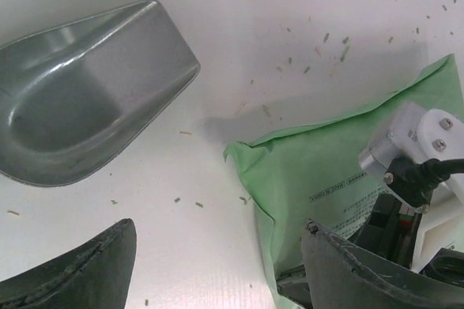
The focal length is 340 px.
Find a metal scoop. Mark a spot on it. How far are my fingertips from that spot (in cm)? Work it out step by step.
Where the fingertips would meet: pixel (217, 227), depth ≈ 14.9 cm
Metal scoop: pixel (65, 93), depth ≈ 21.3 cm
Forward = object depth - fingertip depth = 21.3 - 14.9 = 6.4 cm
Right of the fingertips ≈ -9.7 cm
Down from the fingertips ≈ -7.6 cm
Total distance = √(forward² + right² + down²) = √(6.4² + (-9.7)² + (-7.6)²) = 13.9 cm
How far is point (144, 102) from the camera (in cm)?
22.0
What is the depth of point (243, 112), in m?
0.275
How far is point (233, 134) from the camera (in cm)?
27.2
